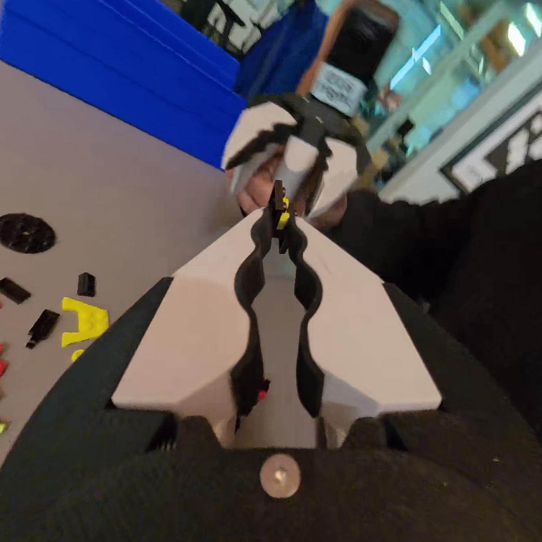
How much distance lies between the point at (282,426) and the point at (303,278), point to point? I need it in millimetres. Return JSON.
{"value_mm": 186}
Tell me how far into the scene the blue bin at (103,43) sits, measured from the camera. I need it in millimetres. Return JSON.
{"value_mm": 319}
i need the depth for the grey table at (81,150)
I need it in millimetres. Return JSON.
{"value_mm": 308}
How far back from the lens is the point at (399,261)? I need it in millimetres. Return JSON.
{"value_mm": 389}
